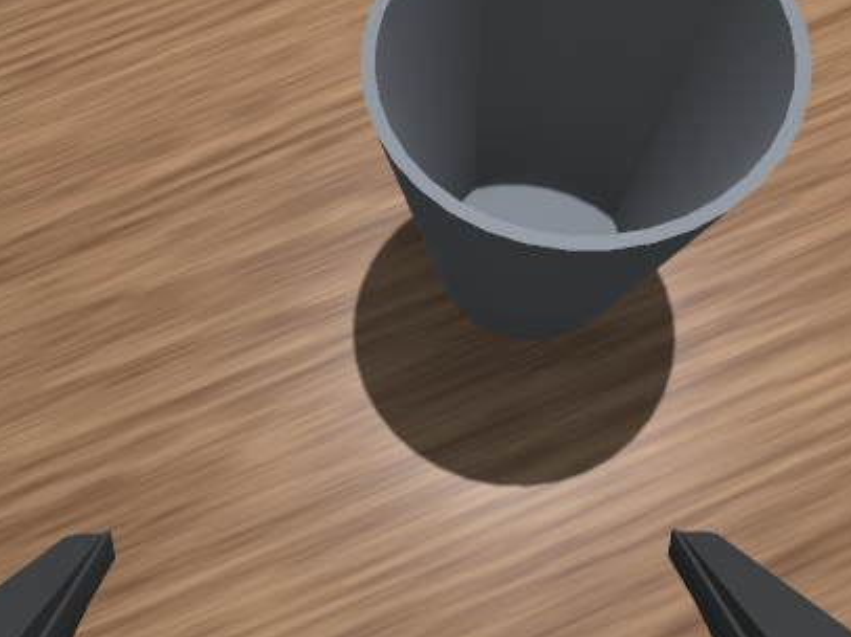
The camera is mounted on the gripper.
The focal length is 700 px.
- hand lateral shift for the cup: 5.6 cm to the right
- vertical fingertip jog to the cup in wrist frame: 5.8 cm up
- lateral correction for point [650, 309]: right
